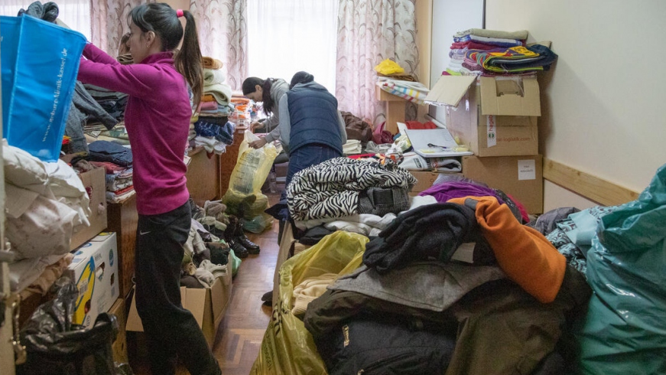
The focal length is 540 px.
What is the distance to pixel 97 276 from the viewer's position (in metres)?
1.80

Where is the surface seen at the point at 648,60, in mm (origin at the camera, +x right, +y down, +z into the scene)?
(1111, -448, 1899)

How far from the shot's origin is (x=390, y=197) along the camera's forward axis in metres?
2.07

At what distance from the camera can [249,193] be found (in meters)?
4.01

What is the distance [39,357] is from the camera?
3.29 feet

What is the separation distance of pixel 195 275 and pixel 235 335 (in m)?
0.35

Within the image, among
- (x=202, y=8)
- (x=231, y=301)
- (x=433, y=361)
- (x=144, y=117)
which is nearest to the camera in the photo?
(x=433, y=361)

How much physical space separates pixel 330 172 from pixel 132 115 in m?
0.78

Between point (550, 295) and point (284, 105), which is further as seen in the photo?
point (284, 105)

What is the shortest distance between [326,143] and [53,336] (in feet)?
6.16

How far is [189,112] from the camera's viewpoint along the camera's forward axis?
1.76 metres

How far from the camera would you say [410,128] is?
3912mm

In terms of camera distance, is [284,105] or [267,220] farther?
[267,220]

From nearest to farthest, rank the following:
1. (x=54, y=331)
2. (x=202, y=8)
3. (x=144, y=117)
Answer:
(x=54, y=331) → (x=144, y=117) → (x=202, y=8)

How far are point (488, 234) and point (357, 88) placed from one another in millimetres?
4259

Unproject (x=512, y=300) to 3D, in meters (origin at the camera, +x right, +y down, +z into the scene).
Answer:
(0.44, 0.28, 1.33)

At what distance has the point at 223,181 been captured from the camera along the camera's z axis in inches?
178

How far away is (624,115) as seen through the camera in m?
2.07

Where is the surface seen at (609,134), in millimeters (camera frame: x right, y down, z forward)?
(1116, -215, 2180)

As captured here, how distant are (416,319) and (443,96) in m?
1.93

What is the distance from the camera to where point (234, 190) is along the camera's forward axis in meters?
4.05

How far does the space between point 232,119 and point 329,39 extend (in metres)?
1.67

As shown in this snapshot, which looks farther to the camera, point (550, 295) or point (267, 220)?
point (267, 220)
